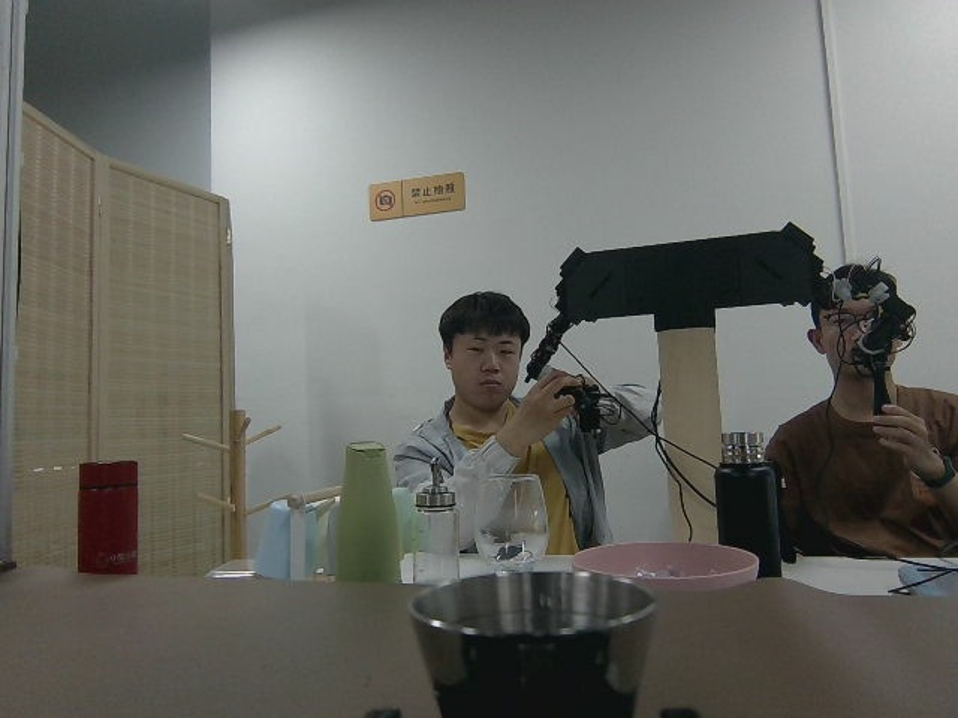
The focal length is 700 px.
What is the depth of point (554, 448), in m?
1.587
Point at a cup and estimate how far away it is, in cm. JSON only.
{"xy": [514, 643], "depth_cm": 11.3}
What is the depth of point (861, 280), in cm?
115.2
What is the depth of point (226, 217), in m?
2.048
